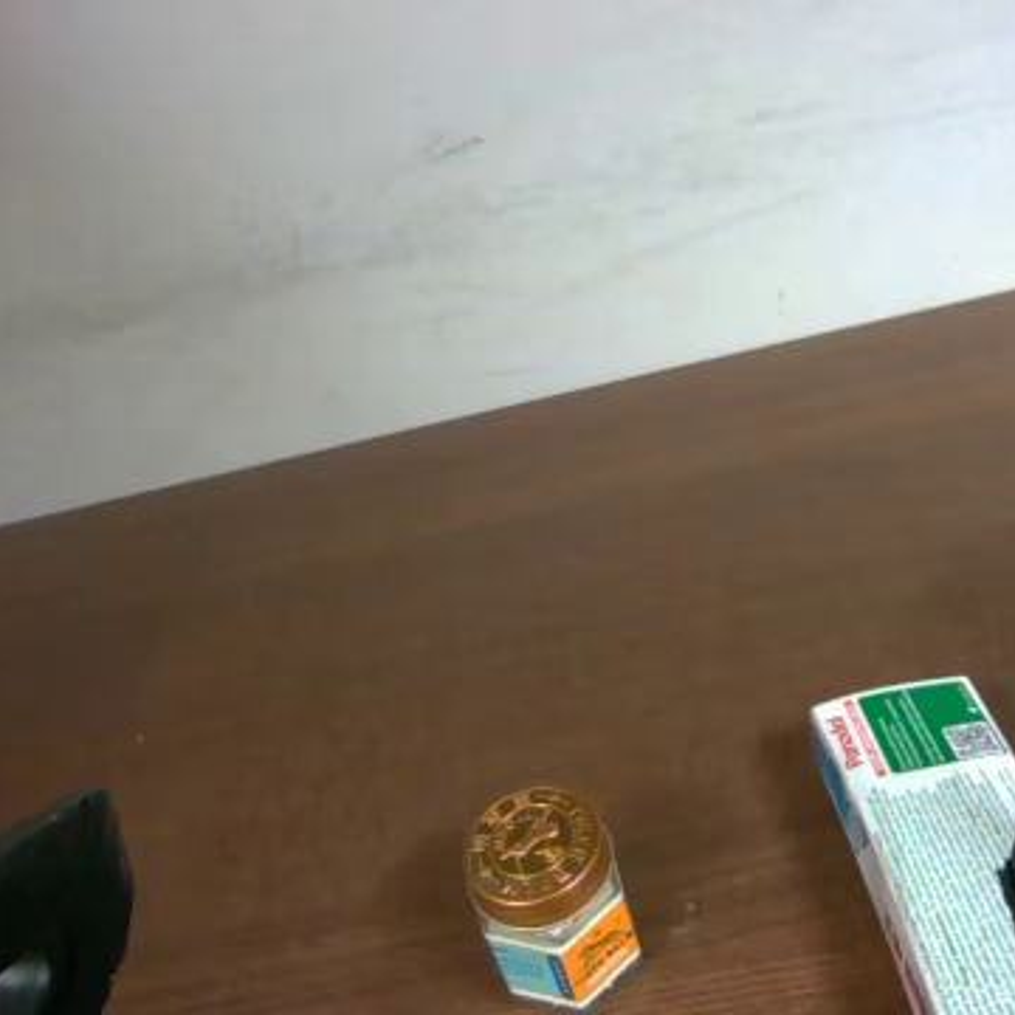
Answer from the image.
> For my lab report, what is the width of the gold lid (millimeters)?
39 mm.
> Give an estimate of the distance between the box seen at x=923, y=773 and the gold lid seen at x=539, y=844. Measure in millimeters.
112 mm.
